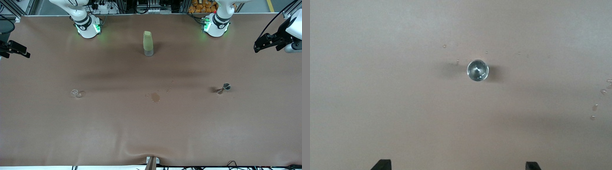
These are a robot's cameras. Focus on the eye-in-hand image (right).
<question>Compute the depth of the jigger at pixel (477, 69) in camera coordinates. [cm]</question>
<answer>Approx. 51.9 cm.</answer>
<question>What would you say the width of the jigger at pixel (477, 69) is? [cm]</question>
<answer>Approx. 5.3 cm.</answer>
